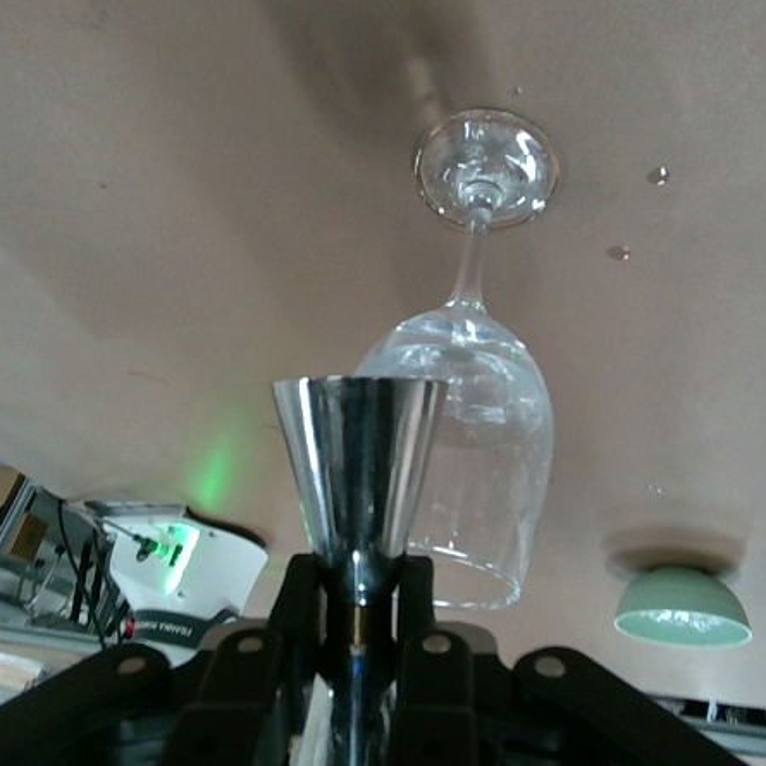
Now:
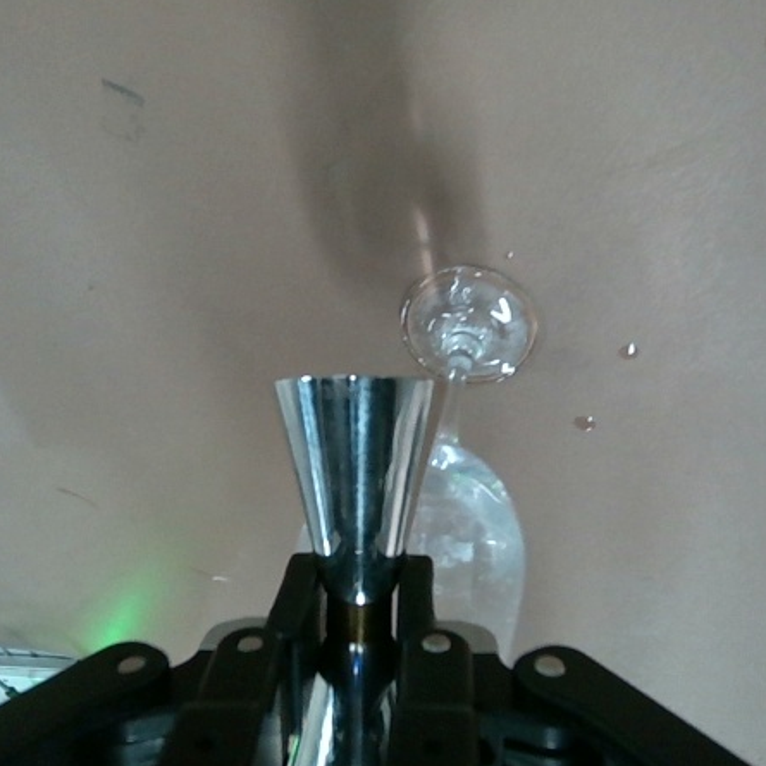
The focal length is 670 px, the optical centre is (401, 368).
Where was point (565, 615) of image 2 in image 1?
[618, 428]
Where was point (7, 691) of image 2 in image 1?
[134, 537]
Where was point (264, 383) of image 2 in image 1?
[291, 254]
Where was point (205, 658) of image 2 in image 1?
on the gripper
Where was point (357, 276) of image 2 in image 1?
[361, 136]
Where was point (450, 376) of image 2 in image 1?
[470, 226]
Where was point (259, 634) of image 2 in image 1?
on the gripper
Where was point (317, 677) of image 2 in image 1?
moved
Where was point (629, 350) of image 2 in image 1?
[659, 173]
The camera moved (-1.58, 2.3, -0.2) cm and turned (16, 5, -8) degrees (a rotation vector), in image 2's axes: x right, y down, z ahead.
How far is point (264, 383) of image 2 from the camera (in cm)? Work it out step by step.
In image 1: (291, 254)
Lens distortion: small
With the camera's turn undone = (291, 254) rotated by (-16, -5, 8) degrees = (235, 423)
Shift in y = 423 − 383 = 40 px
Pixels from centre = 423 − 368 = 55 px
Depth = (focal length × move down − pixels from centre × move ahead) ÷ shift = (670 × 2.3 − 55 × (-0.2)) ÷ 40 = (1541 − (-11)) ÷ 40 = 1552 ÷ 40 = 38.8 cm
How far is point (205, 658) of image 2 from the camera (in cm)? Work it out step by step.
In image 1: it moves with the camera, so can't triangulate
Depth ≈ 12.3 cm
